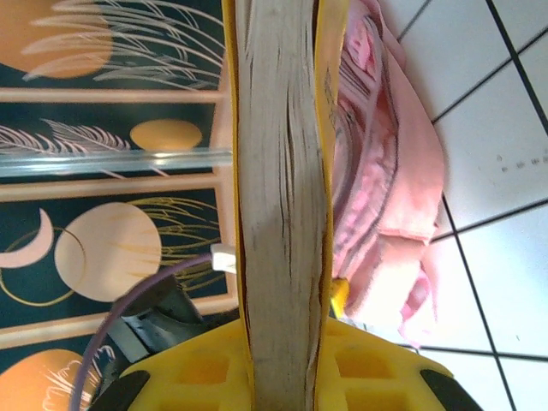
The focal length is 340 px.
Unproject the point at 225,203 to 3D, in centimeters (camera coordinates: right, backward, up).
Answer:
(-13.9, -98.3, 1.7)

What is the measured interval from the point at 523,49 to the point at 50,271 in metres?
0.946

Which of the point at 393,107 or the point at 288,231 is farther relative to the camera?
the point at 393,107

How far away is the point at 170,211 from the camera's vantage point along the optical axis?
939mm

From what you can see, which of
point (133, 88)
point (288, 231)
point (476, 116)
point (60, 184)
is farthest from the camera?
point (60, 184)

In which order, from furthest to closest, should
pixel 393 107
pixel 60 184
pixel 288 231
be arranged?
pixel 60 184 > pixel 393 107 > pixel 288 231

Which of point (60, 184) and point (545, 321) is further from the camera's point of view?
point (60, 184)

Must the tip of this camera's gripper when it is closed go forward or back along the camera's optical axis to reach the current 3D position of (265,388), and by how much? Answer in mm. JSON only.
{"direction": "back", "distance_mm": 29}

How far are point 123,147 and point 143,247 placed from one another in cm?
27.6

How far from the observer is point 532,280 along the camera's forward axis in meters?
0.232

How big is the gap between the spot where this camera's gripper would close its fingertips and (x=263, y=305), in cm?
3.6

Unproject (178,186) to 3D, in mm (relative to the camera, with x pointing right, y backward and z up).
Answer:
(-272, -968, 66)

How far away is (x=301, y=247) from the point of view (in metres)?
0.061

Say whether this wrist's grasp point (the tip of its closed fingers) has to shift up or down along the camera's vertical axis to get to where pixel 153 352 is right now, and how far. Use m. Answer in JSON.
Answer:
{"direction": "down", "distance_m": 0.096}

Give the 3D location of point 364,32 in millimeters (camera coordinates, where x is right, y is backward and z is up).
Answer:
(92, -341, 179)

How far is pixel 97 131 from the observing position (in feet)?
2.702

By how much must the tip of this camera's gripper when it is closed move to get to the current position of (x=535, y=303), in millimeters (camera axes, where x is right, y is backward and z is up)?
(179, -138, -31)

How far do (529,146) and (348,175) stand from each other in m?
0.153

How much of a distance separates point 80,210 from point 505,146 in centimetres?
93.0

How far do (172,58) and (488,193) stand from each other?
1.931ft

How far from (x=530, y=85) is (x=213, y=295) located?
0.811 meters

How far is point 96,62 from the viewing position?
616mm

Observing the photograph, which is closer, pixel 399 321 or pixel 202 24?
pixel 399 321

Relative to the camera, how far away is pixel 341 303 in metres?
0.348

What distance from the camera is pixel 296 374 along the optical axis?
6.4cm

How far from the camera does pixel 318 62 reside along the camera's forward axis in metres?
0.061

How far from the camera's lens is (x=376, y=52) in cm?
32.7
